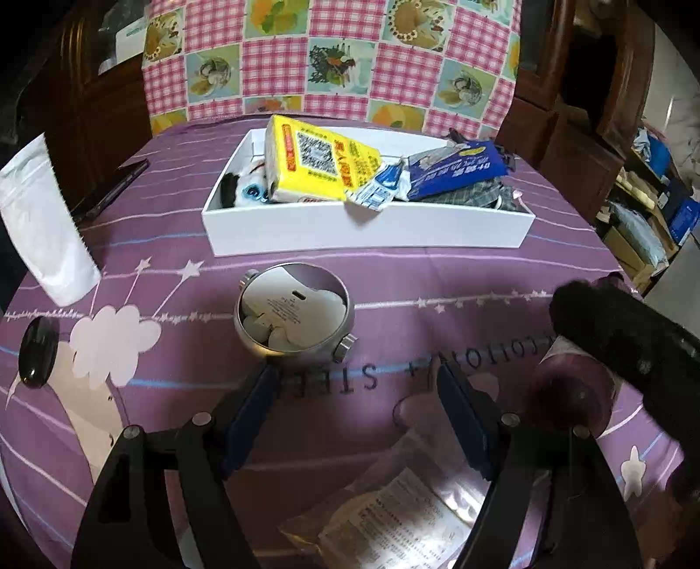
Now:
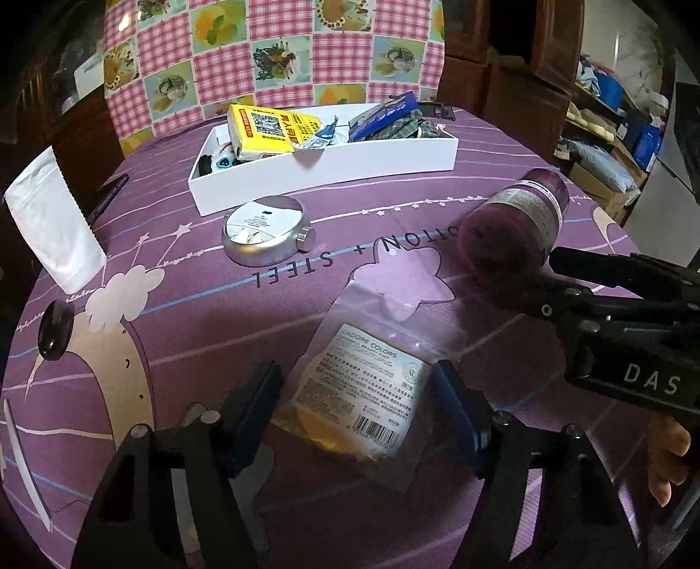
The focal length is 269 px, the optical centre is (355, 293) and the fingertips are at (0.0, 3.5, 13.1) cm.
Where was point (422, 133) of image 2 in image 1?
[501, 204]
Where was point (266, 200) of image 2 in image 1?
[299, 270]
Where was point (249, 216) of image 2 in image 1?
[275, 296]
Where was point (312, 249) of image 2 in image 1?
[352, 359]
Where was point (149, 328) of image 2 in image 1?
[139, 409]
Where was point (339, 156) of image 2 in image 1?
[402, 219]
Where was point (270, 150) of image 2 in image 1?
[315, 194]
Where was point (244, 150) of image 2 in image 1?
[281, 189]
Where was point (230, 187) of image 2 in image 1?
[255, 230]
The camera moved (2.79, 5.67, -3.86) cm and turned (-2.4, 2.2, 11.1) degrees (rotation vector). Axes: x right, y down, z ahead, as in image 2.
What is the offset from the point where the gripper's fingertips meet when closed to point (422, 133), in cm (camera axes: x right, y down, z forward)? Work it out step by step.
Match in image 1: (501, 204)
Lens distortion: too large to triangulate
Depth ≈ 22.0 cm
Right of the camera ≈ 6.4 cm
Down from the camera ≈ -15.4 cm
Offset = (right, down, depth) − fingertips = (6.4, -15.4, 22.0) − (0.0, 3.5, 13.1) = (6.4, -18.9, 8.9) cm
Would the fingertips close on that exact spot? no
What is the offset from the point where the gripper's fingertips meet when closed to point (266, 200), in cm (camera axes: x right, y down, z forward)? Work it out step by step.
Match in image 1: (299, 270)
Lens distortion: too large to triangulate
Depth ≈ 18.6 cm
Right of the camera ≈ -6.8 cm
Down from the camera ≈ -7.0 cm
Offset = (right, down, depth) − fingertips = (-6.8, -7.0, 18.6) − (0.0, 3.5, 13.1) = (-6.8, -10.5, 5.5) cm
Would the fingertips close on that exact spot? no
